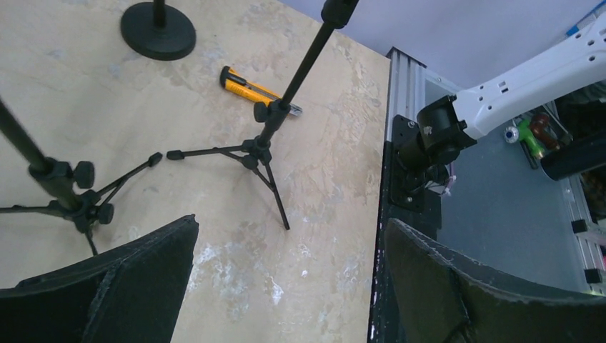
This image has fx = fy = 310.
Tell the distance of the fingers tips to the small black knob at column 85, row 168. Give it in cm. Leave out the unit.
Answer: 18.3
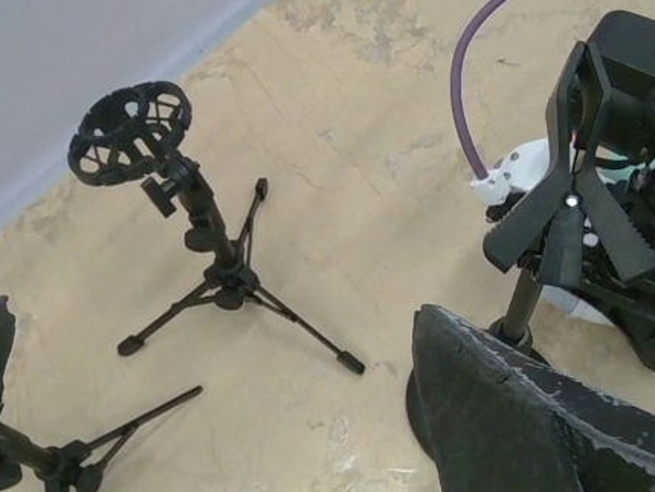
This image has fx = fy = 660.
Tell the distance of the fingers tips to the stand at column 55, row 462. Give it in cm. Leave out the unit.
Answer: 34.7
